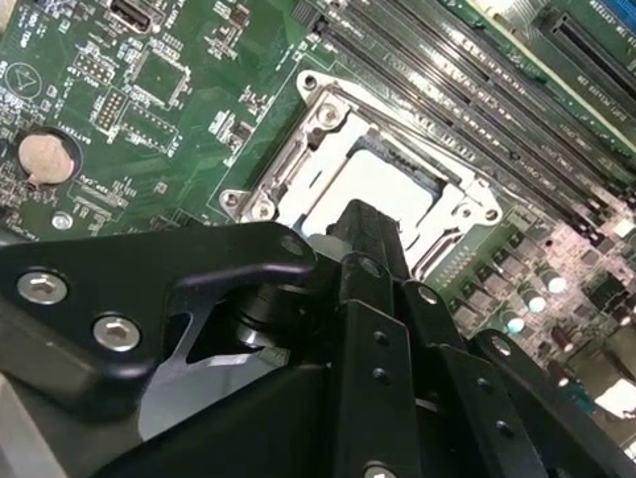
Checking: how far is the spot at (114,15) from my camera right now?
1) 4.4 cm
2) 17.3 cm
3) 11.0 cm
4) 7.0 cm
2
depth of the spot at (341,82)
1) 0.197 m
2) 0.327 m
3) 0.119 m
1
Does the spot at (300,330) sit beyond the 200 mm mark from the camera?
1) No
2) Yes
1
